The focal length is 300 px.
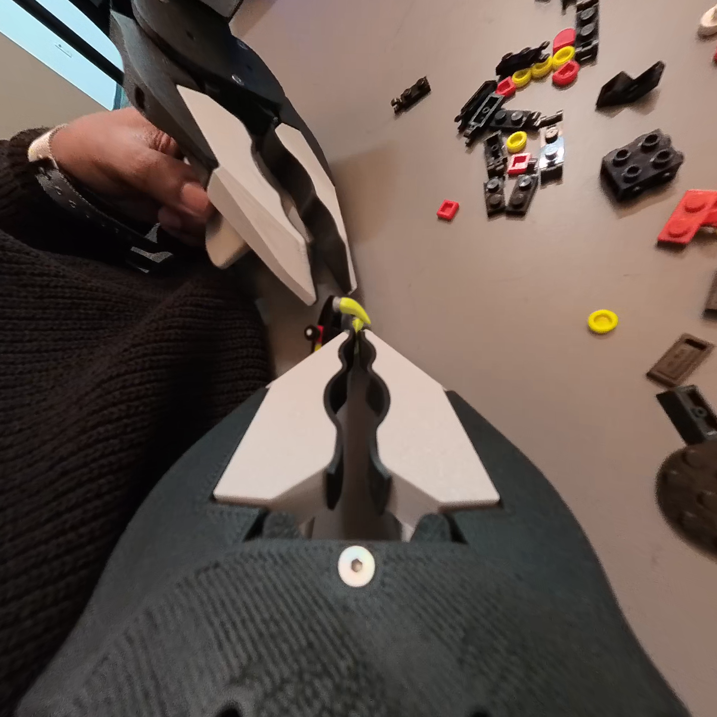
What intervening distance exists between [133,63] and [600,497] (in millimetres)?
230

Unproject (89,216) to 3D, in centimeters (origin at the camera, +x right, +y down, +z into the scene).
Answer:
(-17.3, -9.1, 19.3)

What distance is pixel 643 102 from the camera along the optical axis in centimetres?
11.4

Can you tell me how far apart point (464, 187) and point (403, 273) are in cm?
5.0

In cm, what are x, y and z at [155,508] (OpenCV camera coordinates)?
(-4.2, 3.1, 6.2)

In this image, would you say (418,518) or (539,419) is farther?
(539,419)

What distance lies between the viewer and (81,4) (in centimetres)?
69.5

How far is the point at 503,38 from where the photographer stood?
15.0cm

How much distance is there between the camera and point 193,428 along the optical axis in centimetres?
15.2

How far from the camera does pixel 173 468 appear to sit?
0.071m

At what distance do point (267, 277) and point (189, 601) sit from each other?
0.198m

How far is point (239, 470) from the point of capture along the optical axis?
0.070 m

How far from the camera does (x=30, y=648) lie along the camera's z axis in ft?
0.312

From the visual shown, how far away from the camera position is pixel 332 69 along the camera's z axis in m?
0.219

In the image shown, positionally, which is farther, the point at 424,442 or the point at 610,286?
the point at 610,286

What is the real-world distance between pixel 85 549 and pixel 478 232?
20.1cm

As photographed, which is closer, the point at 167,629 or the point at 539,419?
the point at 167,629

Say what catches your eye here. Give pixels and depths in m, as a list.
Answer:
- black brick [640,165]: 0.104 m
